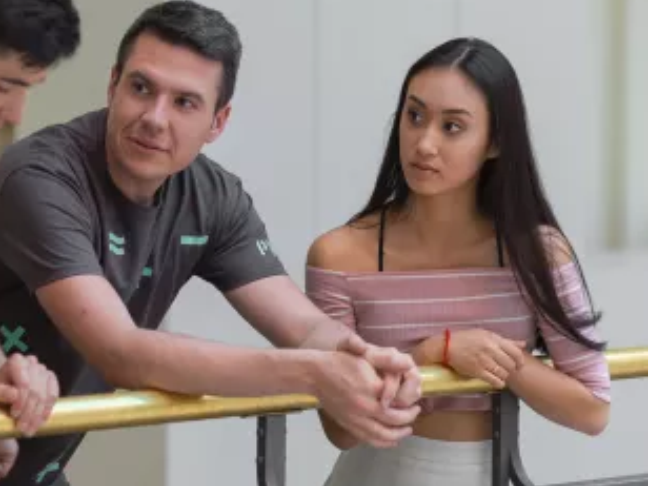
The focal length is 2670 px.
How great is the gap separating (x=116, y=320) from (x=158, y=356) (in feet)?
0.41

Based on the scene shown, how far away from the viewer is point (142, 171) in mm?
4279

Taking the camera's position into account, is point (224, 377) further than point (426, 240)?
No

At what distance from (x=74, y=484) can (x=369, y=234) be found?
152 inches

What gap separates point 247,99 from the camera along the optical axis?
27.2ft

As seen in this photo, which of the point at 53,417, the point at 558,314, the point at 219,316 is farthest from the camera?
the point at 219,316

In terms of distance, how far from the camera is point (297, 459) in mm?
8528

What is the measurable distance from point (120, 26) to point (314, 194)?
0.87 m

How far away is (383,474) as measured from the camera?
4593mm

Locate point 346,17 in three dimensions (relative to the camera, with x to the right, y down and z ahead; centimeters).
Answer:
(7, -72, 858)

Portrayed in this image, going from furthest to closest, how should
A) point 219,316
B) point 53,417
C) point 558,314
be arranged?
point 219,316
point 558,314
point 53,417

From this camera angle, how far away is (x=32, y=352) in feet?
14.3

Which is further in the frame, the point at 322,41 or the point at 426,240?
the point at 322,41

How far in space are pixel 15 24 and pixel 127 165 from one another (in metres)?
0.59

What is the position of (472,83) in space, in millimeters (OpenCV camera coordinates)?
(258, -279, 4670)

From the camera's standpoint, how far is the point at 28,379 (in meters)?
3.67

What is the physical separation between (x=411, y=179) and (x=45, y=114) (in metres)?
3.78

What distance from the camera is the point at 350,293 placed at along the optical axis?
4.62 metres

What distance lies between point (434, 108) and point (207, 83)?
500mm

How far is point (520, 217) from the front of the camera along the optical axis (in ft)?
15.2

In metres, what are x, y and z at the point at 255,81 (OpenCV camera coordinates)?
(-0.21, -0.50, 8.32)

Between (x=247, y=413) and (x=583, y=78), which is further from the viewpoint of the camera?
(x=583, y=78)

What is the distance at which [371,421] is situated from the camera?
404 cm
